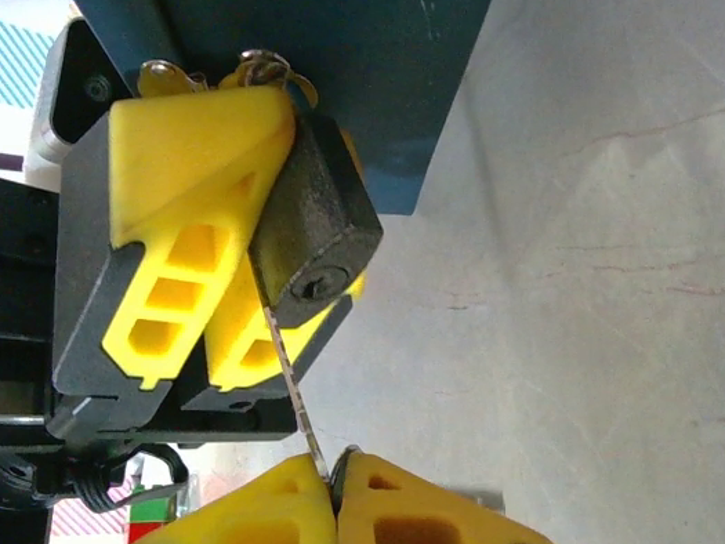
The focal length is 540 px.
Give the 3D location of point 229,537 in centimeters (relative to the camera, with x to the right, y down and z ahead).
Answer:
(-1.7, 3.5, 6.8)

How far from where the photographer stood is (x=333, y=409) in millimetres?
236

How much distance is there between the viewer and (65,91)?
158 millimetres

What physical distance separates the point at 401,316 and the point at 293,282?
111 millimetres

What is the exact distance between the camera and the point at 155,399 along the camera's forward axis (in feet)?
0.397

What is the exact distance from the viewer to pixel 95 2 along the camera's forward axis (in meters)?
0.093

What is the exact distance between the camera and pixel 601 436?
0.124 metres

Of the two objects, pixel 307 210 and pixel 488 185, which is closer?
pixel 307 210

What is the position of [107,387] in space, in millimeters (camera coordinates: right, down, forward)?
(-54, 25, 111)

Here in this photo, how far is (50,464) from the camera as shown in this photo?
0.156 meters

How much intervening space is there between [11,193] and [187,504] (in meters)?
0.356

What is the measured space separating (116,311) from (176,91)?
47mm

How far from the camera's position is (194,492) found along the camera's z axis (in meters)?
0.416

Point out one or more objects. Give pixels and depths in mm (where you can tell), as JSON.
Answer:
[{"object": "padlock", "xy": [323, 228], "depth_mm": 90}, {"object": "key", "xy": [293, 387]}]

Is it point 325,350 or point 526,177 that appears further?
point 325,350

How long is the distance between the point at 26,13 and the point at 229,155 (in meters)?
0.665

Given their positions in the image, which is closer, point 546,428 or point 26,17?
point 546,428

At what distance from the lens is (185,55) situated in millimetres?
107
